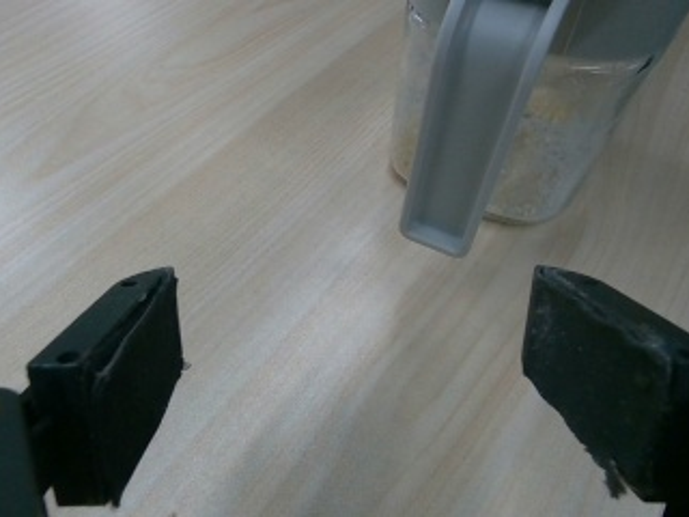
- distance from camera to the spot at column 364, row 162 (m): 0.198
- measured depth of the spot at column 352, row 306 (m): 0.158
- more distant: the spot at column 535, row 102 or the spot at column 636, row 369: spot at column 535, row 102
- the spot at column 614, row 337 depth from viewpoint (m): 0.072
